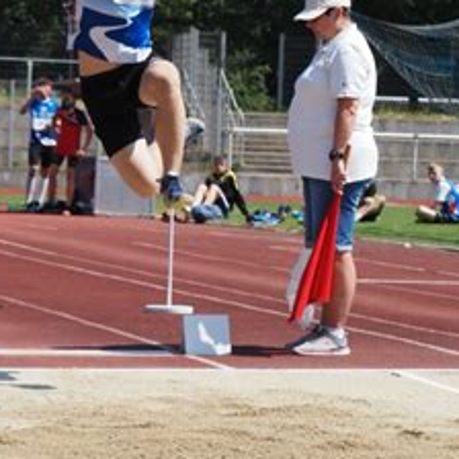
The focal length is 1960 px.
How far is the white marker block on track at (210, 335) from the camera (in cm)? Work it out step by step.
Edge pixels: (181, 336), (231, 336)
True size ≈ 26.6 cm
Apparent size = 231 − 181 = 50 px
Distance from the camera = focal length × true size / apparent size = 1960 × 26.6 / 50 = 1042.7 cm
